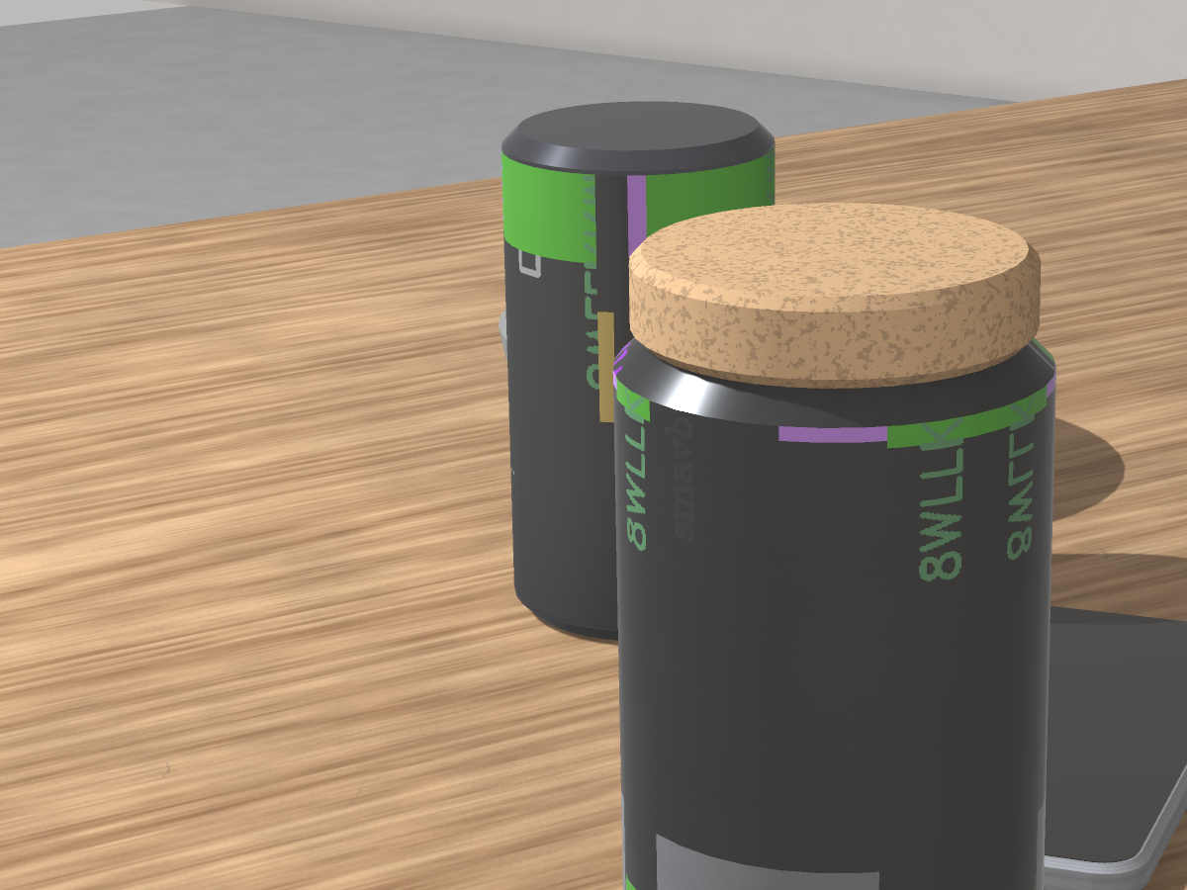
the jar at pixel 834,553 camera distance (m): 0.500
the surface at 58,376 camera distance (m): 1.001
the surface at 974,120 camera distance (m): 1.351
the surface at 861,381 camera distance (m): 0.495
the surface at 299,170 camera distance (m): 4.092
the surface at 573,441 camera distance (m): 0.754
